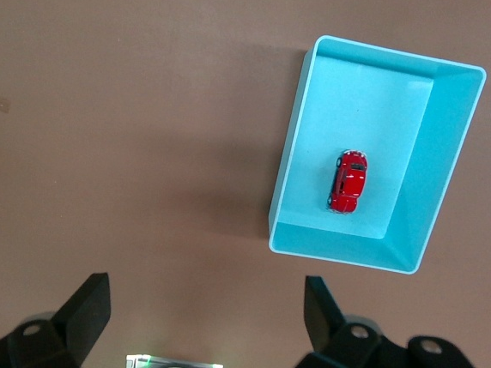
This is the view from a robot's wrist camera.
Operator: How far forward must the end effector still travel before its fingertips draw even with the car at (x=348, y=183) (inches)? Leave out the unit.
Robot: 15.3
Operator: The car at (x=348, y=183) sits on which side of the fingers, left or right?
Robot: right
